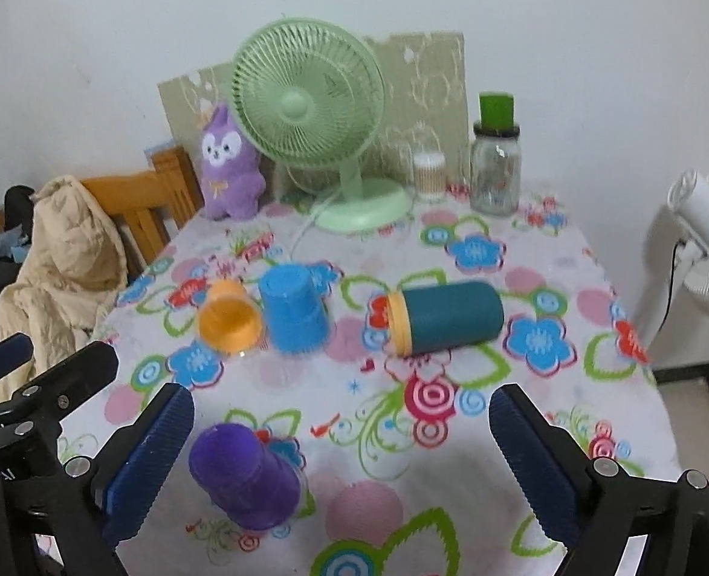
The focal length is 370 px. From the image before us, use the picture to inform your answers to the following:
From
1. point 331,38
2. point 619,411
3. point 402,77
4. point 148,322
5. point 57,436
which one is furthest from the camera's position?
point 402,77

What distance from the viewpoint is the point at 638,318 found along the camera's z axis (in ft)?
2.58

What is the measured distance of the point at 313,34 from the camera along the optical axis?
1.218ft

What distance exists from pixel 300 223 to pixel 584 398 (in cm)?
49.9

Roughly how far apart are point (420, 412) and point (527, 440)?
9.37 inches

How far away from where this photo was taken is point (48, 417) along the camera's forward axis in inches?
3.43

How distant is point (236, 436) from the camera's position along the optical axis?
22.6 cm

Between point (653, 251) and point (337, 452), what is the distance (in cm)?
84.3

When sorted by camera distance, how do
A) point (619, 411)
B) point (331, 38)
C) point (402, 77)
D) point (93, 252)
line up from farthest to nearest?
1. point (93, 252)
2. point (402, 77)
3. point (331, 38)
4. point (619, 411)

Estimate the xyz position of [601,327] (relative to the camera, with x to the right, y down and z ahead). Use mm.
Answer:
(276, 45, 347)

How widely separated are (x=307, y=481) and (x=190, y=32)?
0.75 metres

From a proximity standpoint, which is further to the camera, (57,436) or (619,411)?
(619,411)

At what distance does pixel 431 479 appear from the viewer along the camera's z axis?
0.26m

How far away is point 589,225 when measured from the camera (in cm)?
66.9

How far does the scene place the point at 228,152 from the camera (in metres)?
0.61

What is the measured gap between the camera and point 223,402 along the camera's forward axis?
347 millimetres

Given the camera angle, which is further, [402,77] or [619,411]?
[402,77]

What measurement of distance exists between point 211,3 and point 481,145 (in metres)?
0.55

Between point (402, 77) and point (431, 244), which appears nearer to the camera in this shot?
point (431, 244)

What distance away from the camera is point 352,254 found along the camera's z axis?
1.720 feet

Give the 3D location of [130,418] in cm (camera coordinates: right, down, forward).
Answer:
(-24.4, 14.4, 33.6)

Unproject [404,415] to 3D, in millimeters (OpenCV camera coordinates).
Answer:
(44, 112, 314)

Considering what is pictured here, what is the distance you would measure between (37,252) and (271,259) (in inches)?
24.59
